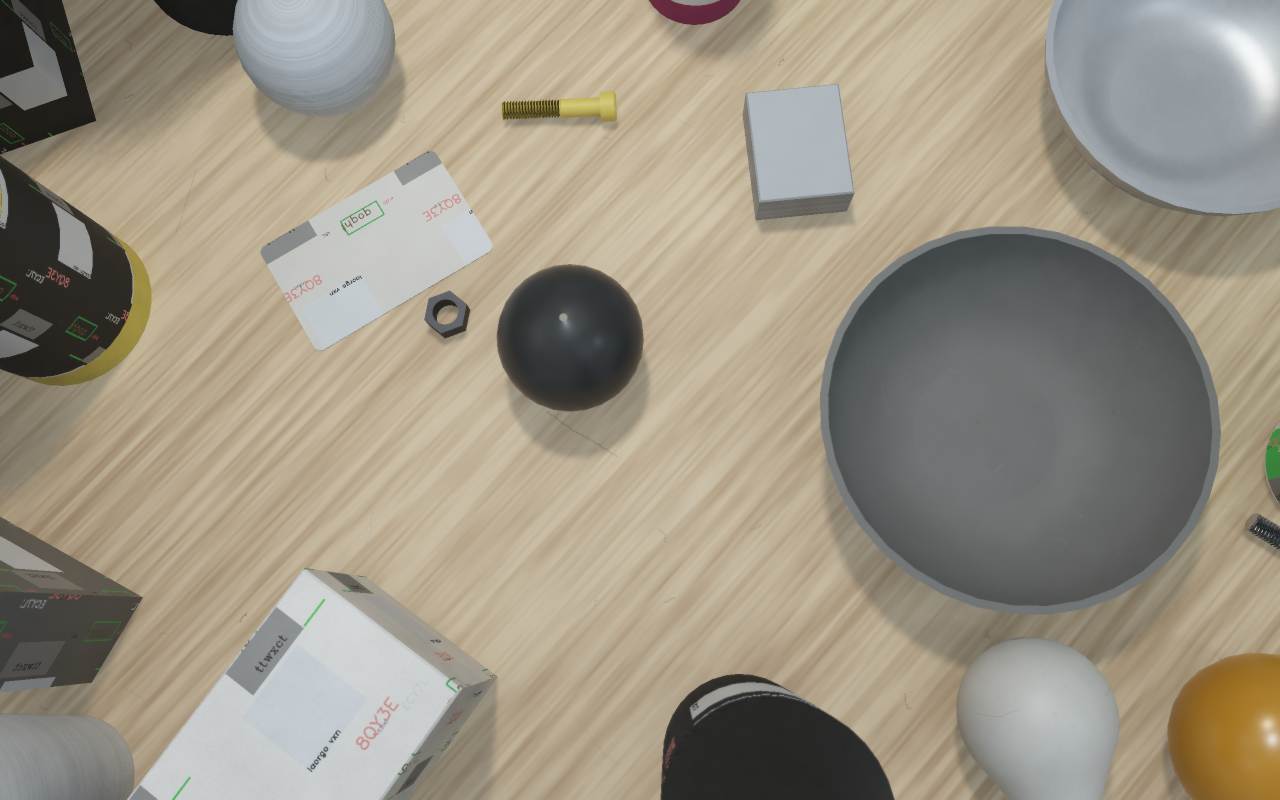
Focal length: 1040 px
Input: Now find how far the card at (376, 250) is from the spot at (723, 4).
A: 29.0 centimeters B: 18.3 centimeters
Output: B: 18.3 centimeters
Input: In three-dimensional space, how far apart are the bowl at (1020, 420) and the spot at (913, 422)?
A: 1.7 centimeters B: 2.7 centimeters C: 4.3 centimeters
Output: C: 4.3 centimeters
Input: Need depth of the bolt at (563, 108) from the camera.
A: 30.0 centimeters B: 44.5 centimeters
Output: B: 44.5 centimeters
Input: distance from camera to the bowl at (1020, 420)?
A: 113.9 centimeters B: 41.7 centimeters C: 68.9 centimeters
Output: B: 41.7 centimeters
